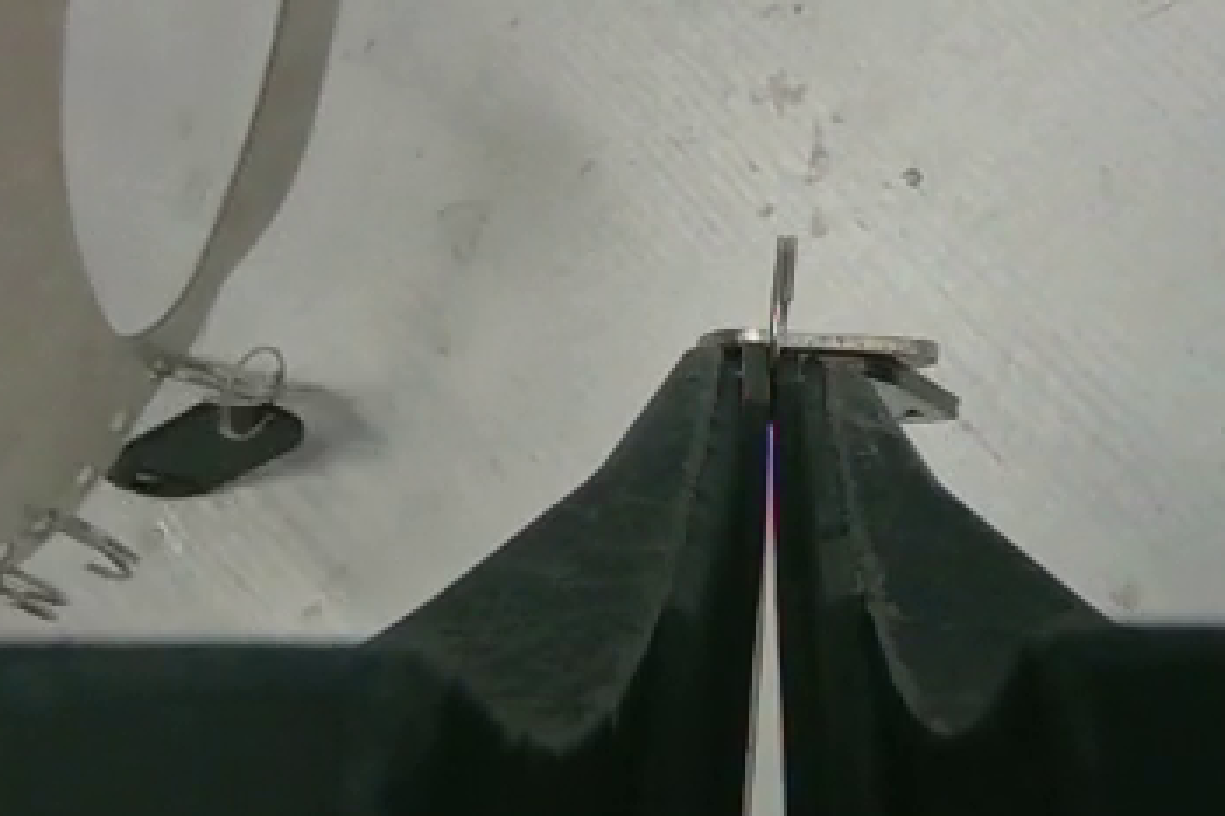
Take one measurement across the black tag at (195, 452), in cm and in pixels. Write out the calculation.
Actual size ≈ 3.4 cm
Endpoints: (125, 488), (282, 410)
Apparent size = sqrt((282 - 125)^2 + (488 - 410)^2) = 175 px
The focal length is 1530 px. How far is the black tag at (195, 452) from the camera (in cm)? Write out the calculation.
Distance = focal length * actual size / apparent size = 1530 * 3.4 / 175 = 29.7 cm
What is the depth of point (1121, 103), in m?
0.32
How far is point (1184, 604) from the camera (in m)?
0.30
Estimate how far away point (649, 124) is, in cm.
32.6
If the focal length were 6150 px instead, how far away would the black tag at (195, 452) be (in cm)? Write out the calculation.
Distance = focal length * actual size / apparent size = 6150 * 3.4 / 175 = 119.5 cm
